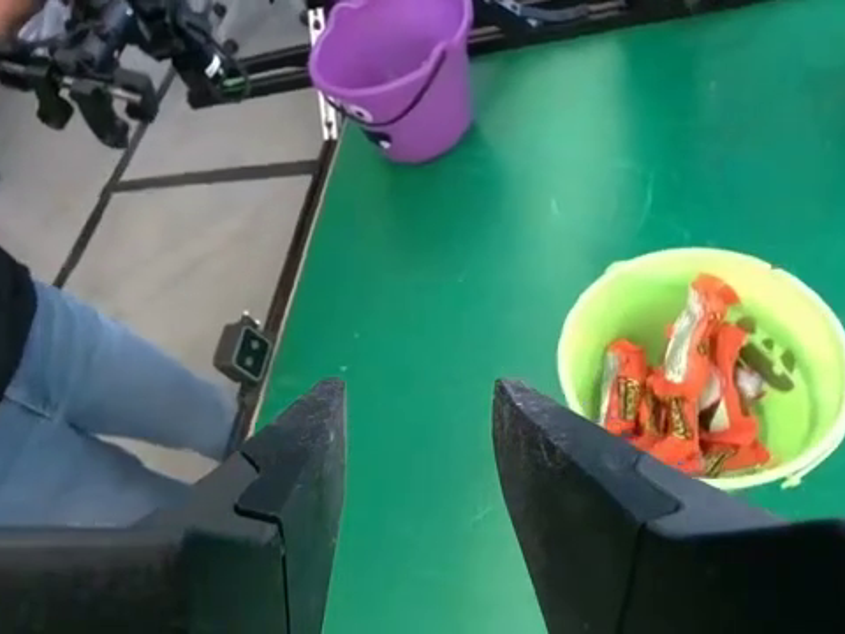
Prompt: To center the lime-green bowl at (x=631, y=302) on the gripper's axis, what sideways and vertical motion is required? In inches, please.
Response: It's 6.3 inches right and 2.8 inches down.

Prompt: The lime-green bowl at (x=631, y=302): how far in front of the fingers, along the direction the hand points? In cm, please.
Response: The lime-green bowl at (x=631, y=302): 26.7 centimetres.

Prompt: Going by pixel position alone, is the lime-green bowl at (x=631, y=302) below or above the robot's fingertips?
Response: The lime-green bowl at (x=631, y=302) appears above the robot's fingertips in the 2D image.

